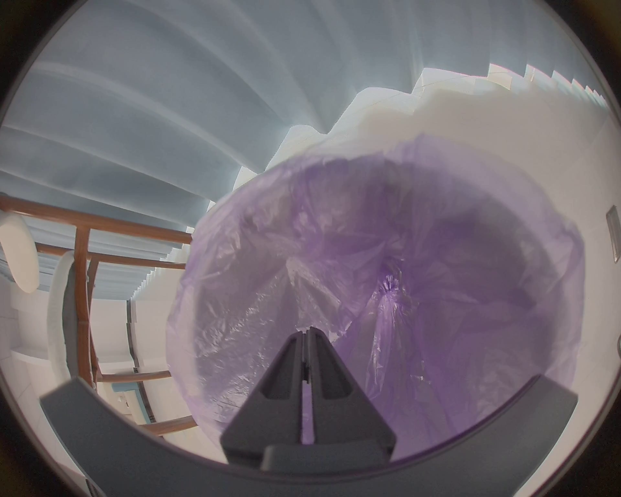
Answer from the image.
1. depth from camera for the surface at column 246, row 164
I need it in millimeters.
~377 millimeters
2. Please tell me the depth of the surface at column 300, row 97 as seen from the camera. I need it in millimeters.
~247 millimeters
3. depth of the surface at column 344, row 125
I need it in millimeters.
~355 millimeters
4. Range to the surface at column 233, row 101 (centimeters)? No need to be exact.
~26 centimeters
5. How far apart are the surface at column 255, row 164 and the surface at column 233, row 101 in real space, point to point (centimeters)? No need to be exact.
~16 centimeters
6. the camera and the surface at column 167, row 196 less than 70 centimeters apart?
yes
